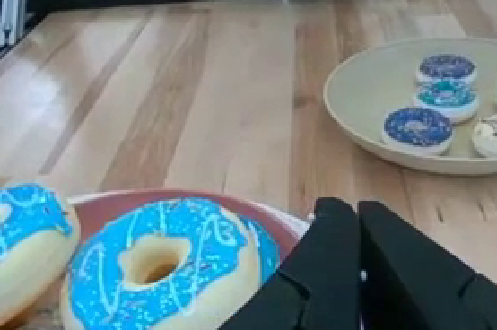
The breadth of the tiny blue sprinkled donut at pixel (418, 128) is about 4.8cm.
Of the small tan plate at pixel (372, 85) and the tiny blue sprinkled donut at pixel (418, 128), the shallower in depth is the tiny blue sprinkled donut.
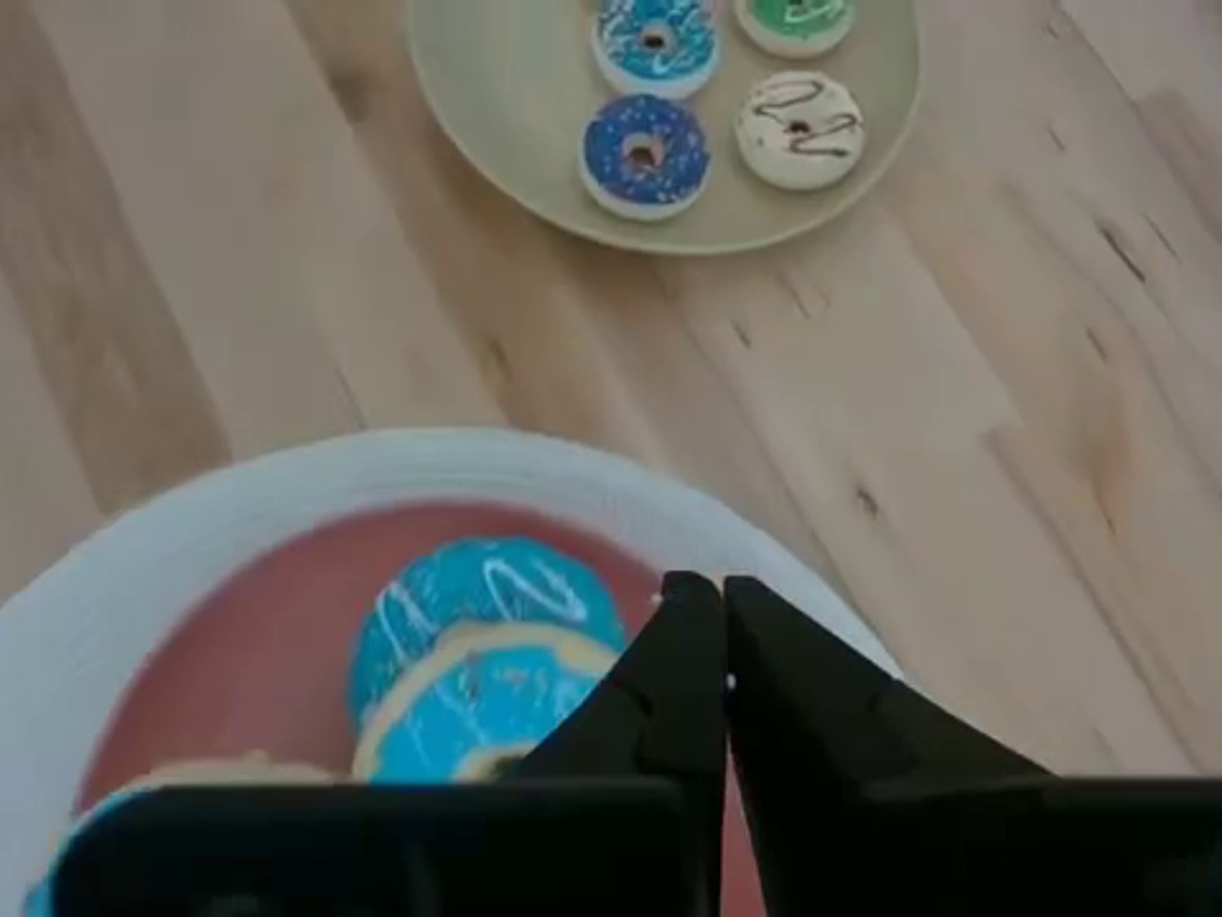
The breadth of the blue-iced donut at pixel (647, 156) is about 4.8cm.
